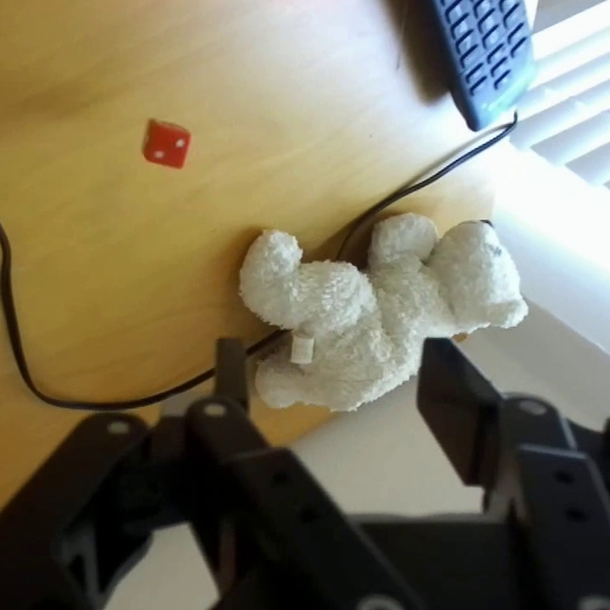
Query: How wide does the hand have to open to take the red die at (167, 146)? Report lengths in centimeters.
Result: Around 2.2 cm, I'd say.
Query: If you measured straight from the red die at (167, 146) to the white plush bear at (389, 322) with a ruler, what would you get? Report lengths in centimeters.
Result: Straight line: 18.6 cm.
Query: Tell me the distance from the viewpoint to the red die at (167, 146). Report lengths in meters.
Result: Looks like 0.303 m.
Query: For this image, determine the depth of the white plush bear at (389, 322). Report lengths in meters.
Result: Roughly 0.397 m from the viewpoint.
